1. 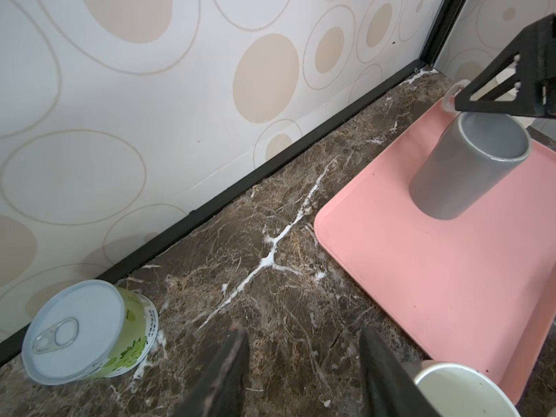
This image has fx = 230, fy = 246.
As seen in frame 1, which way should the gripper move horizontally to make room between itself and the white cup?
Left
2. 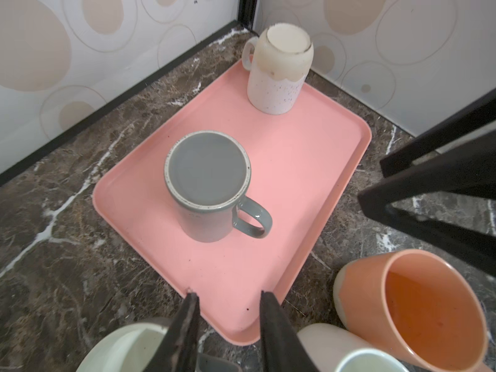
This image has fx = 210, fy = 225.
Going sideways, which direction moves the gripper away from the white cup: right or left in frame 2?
Left
